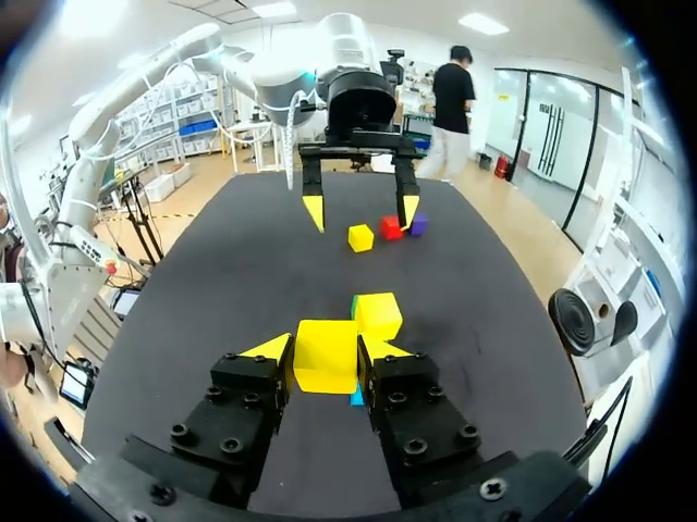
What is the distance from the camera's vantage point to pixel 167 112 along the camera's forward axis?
121.87 inches

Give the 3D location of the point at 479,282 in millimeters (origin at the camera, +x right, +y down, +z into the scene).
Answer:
(235, 47, 316)

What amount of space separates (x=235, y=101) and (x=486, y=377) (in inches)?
186.71

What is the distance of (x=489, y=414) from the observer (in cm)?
15.7

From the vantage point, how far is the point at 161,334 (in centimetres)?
22.4

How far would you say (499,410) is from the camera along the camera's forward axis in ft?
0.518

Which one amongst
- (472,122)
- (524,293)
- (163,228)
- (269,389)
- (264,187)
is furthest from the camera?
(472,122)

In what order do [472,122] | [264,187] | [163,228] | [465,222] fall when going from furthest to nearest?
1. [472,122]
2. [163,228]
3. [264,187]
4. [465,222]

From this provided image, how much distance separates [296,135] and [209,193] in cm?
210.7

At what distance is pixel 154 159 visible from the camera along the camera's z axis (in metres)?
2.696

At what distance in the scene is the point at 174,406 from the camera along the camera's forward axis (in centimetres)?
15.8

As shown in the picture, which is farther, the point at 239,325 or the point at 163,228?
the point at 163,228

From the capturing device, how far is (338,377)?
93 millimetres

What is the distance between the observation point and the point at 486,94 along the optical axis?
3062mm

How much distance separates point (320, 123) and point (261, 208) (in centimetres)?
388.3

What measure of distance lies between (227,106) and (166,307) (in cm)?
450.5

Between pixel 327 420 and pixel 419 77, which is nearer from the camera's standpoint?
pixel 327 420

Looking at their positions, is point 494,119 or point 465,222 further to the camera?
point 494,119

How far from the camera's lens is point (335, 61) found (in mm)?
220

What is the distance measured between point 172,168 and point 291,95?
3.438 meters

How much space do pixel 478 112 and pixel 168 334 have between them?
5.384 meters

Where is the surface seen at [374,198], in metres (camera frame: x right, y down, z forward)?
(0.094, -0.127, 0.521)

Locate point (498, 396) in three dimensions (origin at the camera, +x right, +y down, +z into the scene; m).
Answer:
(0.186, 0.163, 0.172)
